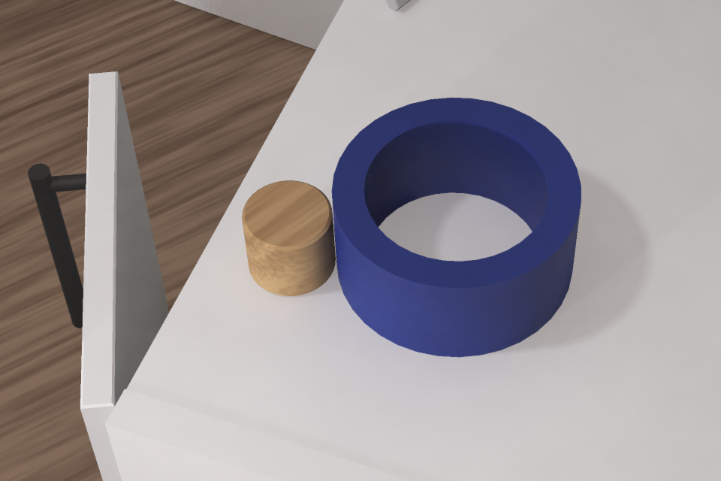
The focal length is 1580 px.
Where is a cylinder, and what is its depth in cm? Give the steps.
Pixel: (289, 237)
Opposite edges: (282, 181), (297, 294)
Apparent size = √((297 − 282)² + (294 − 181)²) = 114 px
Actual size ≈ 4.9 cm
Distance = focal length × actual size / apparent size = 1580 × 4.9 / 114 = 67.9 cm
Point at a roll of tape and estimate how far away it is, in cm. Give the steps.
Pixel: (456, 163)
Opposite edges: (456, 98), (456, 356)
Apparent size = 356 − 98 = 258 px
Actual size ≈ 11.3 cm
Distance = focal length × actual size / apparent size = 1580 × 11.3 / 258 = 69.2 cm
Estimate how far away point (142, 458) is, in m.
0.651
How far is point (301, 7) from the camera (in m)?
1.022
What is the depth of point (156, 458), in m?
0.647
